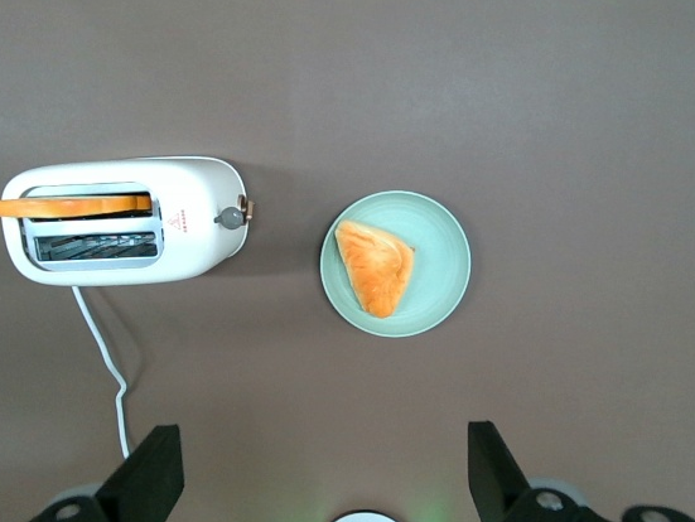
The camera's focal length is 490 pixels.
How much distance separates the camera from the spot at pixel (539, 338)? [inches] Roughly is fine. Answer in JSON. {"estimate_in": 27}
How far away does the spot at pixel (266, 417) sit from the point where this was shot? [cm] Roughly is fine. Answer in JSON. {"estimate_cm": 72}
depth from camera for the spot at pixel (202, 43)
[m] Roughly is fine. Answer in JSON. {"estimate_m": 0.62}
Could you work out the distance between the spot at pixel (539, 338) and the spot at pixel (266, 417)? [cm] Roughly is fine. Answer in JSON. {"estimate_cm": 41}
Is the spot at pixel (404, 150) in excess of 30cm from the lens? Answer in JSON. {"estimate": true}
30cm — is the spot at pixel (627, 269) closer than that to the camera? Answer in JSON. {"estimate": false}
